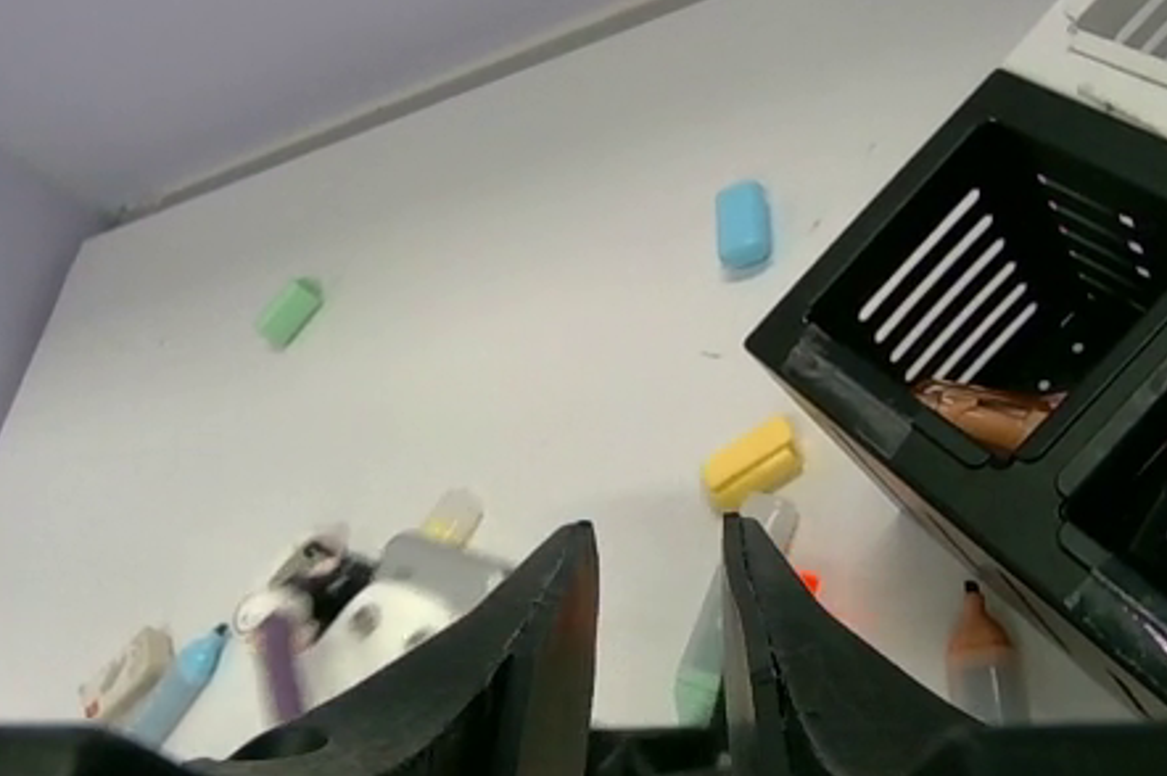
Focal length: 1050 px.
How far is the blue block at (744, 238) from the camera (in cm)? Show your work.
Real size ≈ 4.6 cm
Endpoints: (744, 180), (744, 278)
Apparent size = 278 - 180 = 98 px
Distance from the camera = focal length · real size / apparent size = 1050 · 4.6 / 98 = 49.3 cm
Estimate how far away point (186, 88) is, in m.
0.773
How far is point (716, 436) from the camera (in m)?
0.448
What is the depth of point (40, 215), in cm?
87.5
